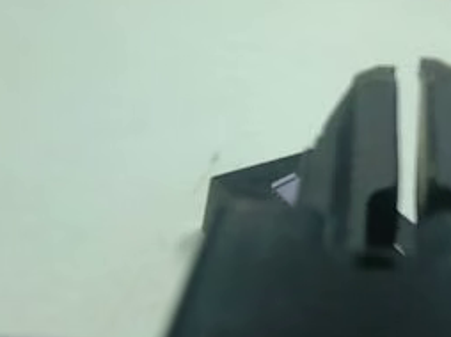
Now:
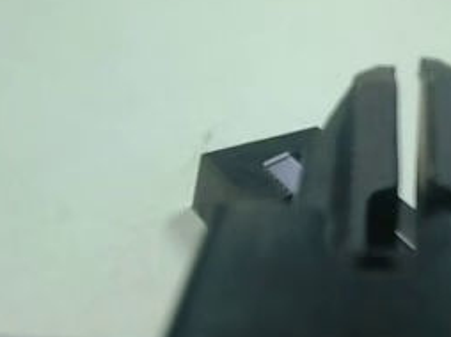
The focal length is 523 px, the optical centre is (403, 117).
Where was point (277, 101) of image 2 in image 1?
[281, 121]
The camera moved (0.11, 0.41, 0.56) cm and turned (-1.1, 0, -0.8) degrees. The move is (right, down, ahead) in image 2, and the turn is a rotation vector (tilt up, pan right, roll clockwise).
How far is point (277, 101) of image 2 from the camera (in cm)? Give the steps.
Same point in image 1: (281, 121)
Lens distortion: small
Without the rotation = (281, 121) rotated by (1.1, 0, 0.8) degrees = (281, 109)
Shift in y = 109 - 101 = 8 px, too small to triangulate
Depth by eye ≈ 28.7 cm
